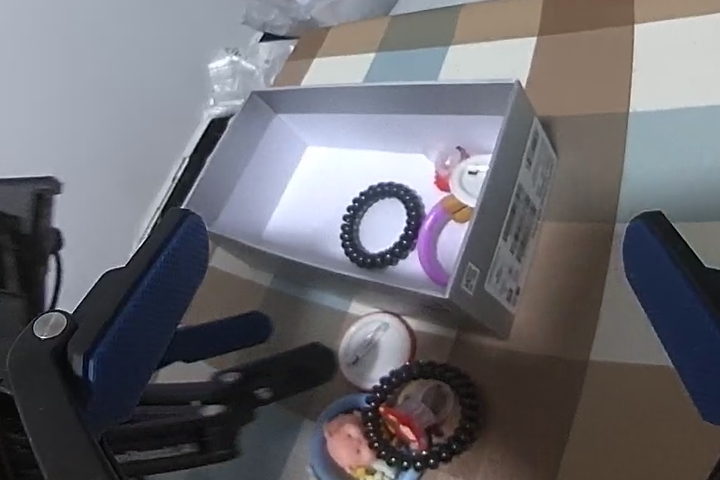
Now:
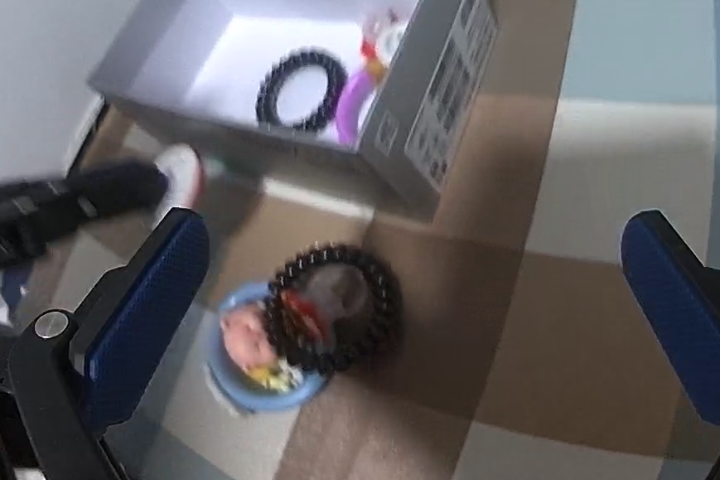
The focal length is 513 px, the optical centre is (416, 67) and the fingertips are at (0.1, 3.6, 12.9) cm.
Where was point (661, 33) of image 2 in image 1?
[705, 152]
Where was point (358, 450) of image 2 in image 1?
out of view
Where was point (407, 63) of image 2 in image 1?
[484, 215]
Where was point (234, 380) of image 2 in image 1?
[336, 479]
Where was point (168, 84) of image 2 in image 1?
[252, 212]
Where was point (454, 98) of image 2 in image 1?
[524, 231]
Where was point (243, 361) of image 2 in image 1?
[345, 463]
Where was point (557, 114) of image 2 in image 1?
[614, 237]
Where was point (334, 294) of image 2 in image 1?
[424, 404]
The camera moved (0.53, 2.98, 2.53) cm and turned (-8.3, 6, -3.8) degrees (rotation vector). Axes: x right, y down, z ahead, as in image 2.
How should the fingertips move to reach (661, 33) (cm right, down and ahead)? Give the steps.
Same point in image 1: (705, 152)
Lens distortion: too large to triangulate
Depth ≈ 19.6 cm
Right of the camera ≈ 10.2 cm
Down from the camera ≈ -1.4 cm
From the fingertips = (right, down, depth) − fingertips = (10.2, -1.4, 19.6) − (0.1, 3.6, 12.9) = (10.1, -5.0, 6.7) cm
Would the fingertips close on that exact spot? no
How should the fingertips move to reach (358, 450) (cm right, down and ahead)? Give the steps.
Same point in image 1: out of view, so can't triangulate
Depth ≈ 14.0 cm
Right of the camera ≈ -2.0 cm
Down from the camera ≈ 13.2 cm
From the fingertips = (right, down, depth) − fingertips = (-2.0, 13.2, 14.0) − (0.1, 3.6, 12.9) = (-2.1, 9.6, 1.1) cm
Would the fingertips close on that exact spot? no
